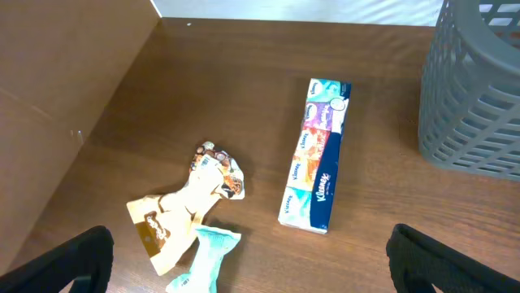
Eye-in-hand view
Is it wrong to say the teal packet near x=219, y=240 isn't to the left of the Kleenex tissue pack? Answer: Yes
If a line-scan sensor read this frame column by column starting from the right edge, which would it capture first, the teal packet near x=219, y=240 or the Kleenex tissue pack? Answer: The Kleenex tissue pack
